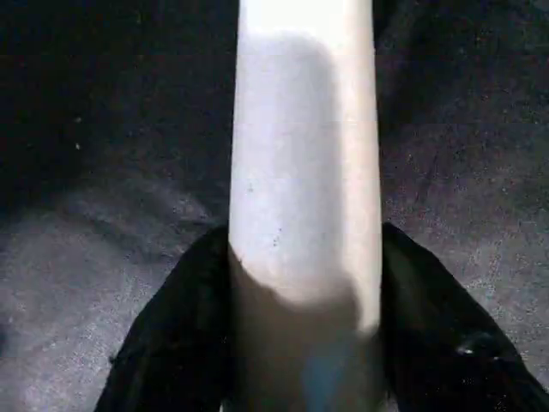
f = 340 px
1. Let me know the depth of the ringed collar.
Not in view.
2. how far away is pixel (293, 191) from the camera in this shot
8.0 cm.
3. Give the pixel coordinates of a leg shaft.
(300, 179)
